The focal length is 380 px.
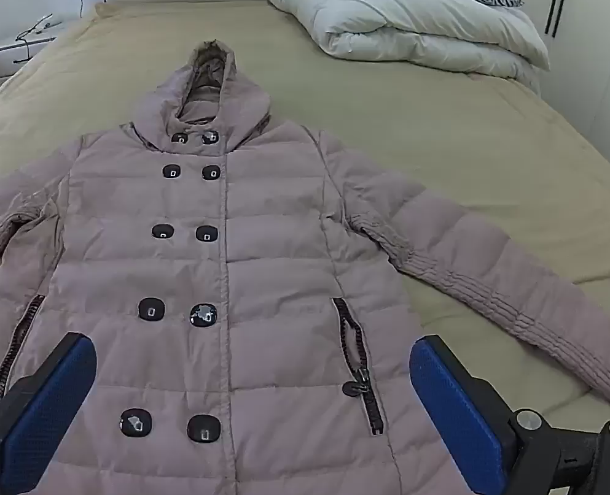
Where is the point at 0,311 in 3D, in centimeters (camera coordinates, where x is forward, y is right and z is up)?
(29.8, -31.2, -7.2)

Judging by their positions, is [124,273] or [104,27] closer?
[124,273]

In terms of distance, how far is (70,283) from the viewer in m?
0.348

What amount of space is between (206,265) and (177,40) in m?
0.973

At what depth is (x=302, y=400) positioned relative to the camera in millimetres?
313

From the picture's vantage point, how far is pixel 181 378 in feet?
1.003

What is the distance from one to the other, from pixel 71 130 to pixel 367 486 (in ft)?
2.360

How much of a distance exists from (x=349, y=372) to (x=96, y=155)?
475 mm

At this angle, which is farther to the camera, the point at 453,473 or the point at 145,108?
the point at 145,108

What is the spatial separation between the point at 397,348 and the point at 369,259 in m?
0.128

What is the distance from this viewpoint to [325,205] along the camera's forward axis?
1.669 feet

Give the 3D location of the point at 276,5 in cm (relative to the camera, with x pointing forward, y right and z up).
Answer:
(146.1, -9.4, 109.0)

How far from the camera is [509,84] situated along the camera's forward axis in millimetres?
1087

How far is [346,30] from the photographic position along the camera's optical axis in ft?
3.162

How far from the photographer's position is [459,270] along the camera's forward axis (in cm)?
46.2

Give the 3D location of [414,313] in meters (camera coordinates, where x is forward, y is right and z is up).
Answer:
(0.403, 0.122, -0.072)

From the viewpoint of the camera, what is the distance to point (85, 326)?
318 mm

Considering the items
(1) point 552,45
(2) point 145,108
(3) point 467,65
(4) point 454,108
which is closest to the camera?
(2) point 145,108

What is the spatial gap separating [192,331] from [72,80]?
2.698 ft

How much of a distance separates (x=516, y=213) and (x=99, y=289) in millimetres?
634

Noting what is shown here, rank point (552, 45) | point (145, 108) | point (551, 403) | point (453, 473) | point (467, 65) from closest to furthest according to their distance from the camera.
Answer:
1. point (453, 473)
2. point (551, 403)
3. point (145, 108)
4. point (467, 65)
5. point (552, 45)

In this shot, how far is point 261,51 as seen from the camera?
40.23 inches

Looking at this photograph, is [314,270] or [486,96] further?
[486,96]
